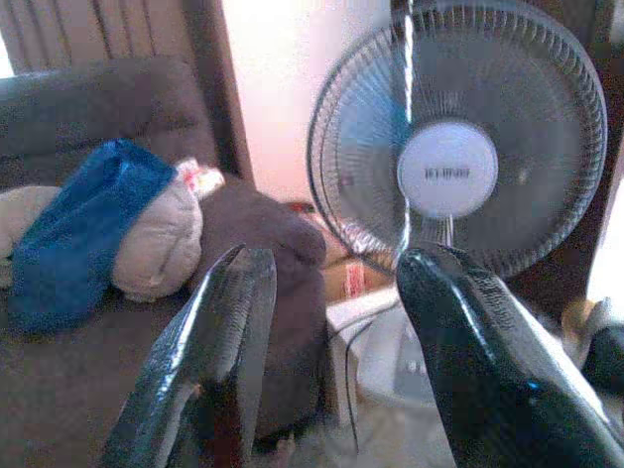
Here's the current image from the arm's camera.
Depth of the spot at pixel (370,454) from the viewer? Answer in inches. Approximately 36.8in
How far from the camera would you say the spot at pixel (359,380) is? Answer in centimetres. Approximately 68.4cm
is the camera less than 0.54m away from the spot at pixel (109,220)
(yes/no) No
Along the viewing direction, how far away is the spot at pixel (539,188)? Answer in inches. Approximately 18.9in
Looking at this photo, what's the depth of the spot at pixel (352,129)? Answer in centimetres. Approximately 50.8cm
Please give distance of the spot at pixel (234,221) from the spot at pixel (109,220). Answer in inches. Approximately 9.6in
